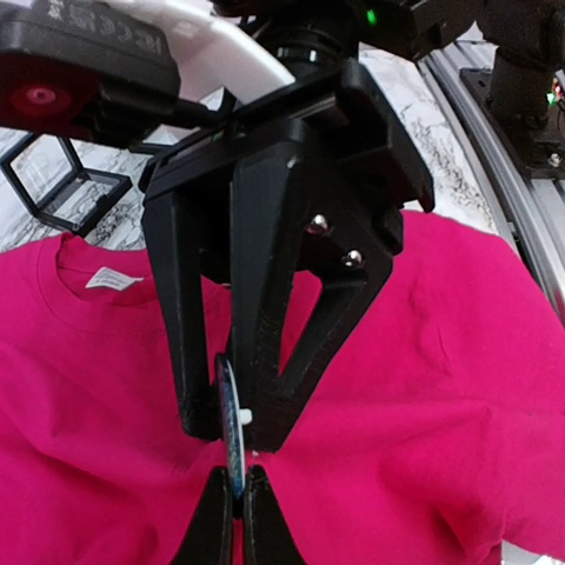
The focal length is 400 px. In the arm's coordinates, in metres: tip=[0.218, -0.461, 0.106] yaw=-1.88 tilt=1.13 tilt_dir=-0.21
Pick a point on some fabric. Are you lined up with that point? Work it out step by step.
Fabric: pixel (24, 440)
Spot straight below the gripper: (238, 484)
Offset right in the image ~ -0.142 m
Offset up in the image ~ 0.032 m
Image right, in the arm's axes = (cos(yaw), sin(yaw)) = (cos(-1.88), sin(-1.88)) = (-0.304, -0.953)
Image up, in the arm's axes = (-sin(yaw), cos(yaw)) = (0.953, -0.304)
Move = offset right * image right + offset up * image up = -0.142 * (-0.304, -0.953) + 0.032 * (0.953, -0.304) = (0.074, 0.126) m
New position = tip + move = (0.218, -0.461) + (0.074, 0.126) = (0.292, -0.335) m
Length of the move = sqrt(0.074**2 + 0.126**2) = 0.146 m
Lined up (within 0.02 m)? 0.146 >= 0.02, so no
